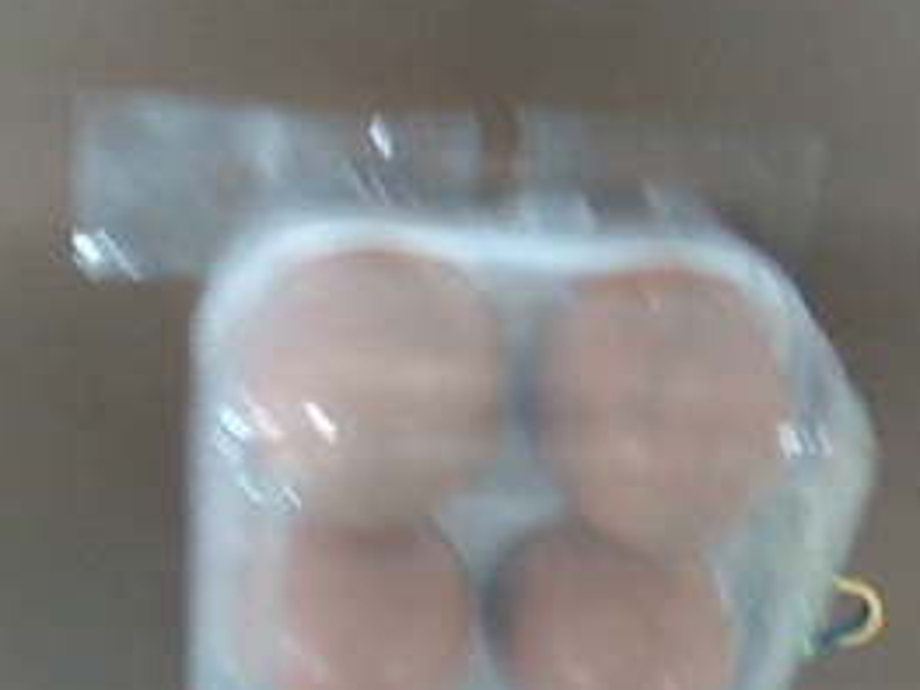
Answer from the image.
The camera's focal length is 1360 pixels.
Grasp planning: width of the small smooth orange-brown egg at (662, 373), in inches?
Approx. 1.6 inches

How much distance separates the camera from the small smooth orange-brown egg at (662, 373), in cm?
Approx. 22.3 centimetres

